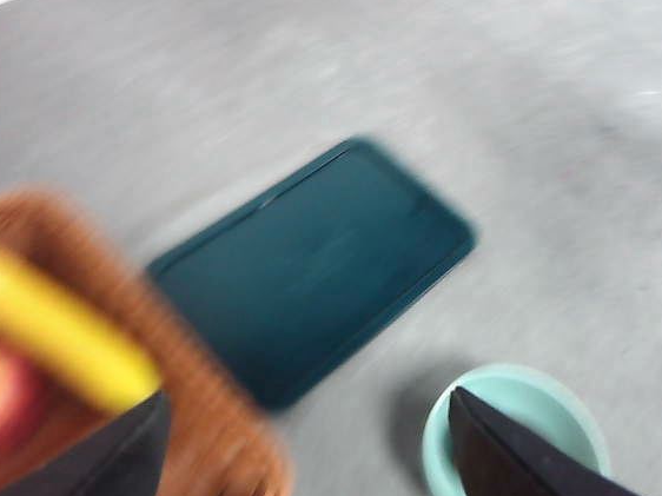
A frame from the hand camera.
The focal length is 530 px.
To face the wicker basket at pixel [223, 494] head-on, the hand should translate 2.3 in left and 7.3 in down.
The wicker basket has a depth from the camera of 13.8 in.
